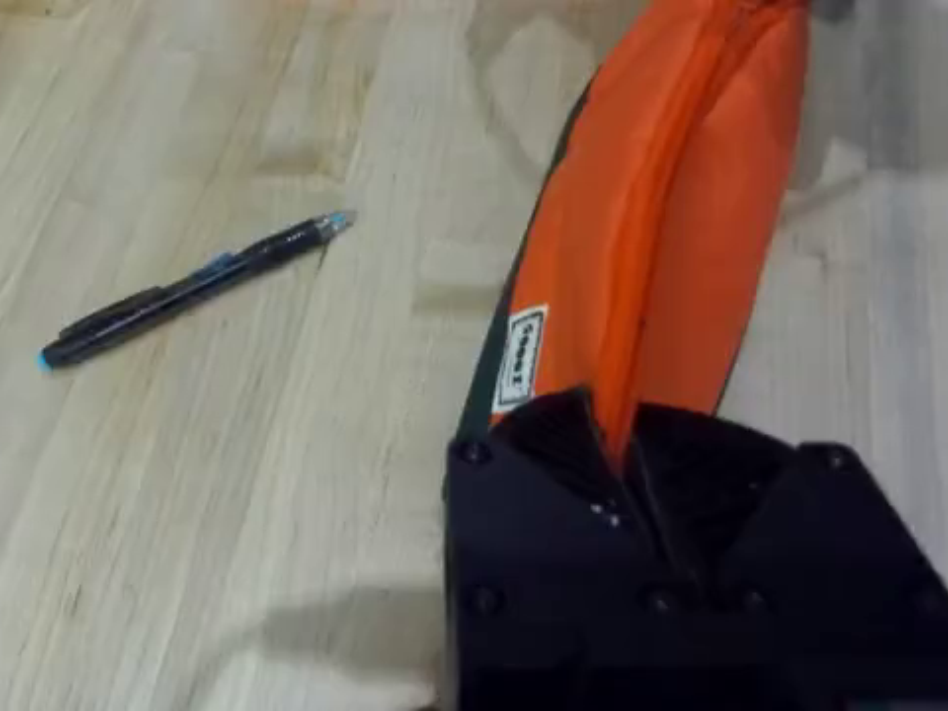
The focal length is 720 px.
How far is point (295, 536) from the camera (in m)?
0.27
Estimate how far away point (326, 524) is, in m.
0.27
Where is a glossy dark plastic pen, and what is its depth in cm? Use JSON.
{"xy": [194, 291], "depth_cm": 31.1}
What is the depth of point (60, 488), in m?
0.28
